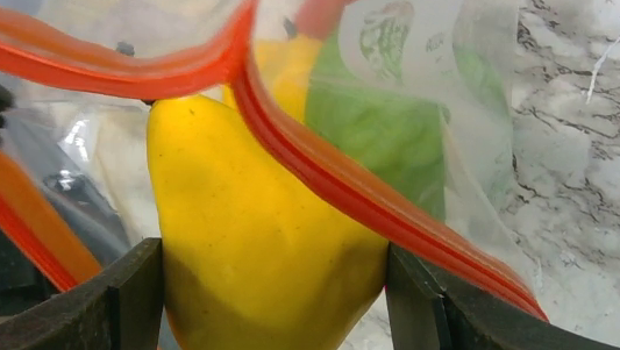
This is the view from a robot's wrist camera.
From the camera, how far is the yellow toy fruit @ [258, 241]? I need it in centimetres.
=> 12.1 centimeters
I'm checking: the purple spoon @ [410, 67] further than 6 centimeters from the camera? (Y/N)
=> No purple spoon in view, so I can't say.
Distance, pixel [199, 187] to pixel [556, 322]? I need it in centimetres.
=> 23.4 centimeters
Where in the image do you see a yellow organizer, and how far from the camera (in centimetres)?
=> I don't see any yellow organizer in this image.
